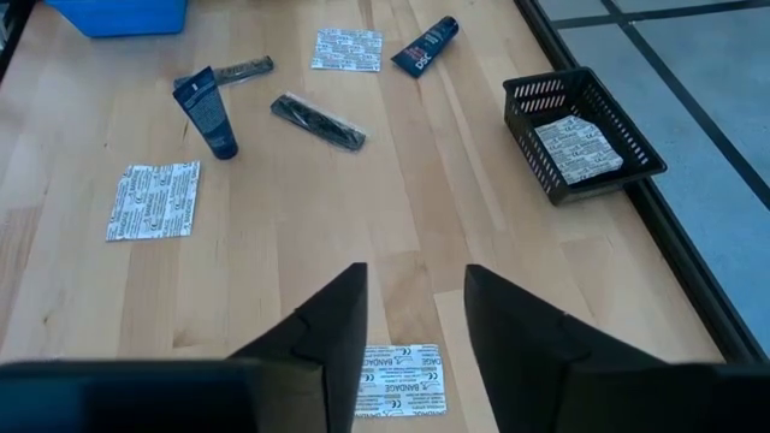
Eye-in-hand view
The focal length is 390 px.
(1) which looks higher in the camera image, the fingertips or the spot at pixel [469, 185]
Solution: The spot at pixel [469, 185].
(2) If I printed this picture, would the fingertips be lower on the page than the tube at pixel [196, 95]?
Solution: Yes.
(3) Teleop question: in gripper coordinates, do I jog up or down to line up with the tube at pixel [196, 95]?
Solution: Up.
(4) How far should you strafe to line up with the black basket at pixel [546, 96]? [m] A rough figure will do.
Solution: 0.18 m right.
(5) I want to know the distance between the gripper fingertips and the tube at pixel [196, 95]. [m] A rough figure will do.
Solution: 0.34 m.
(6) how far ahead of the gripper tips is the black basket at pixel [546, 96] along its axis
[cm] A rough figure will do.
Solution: 39 cm.
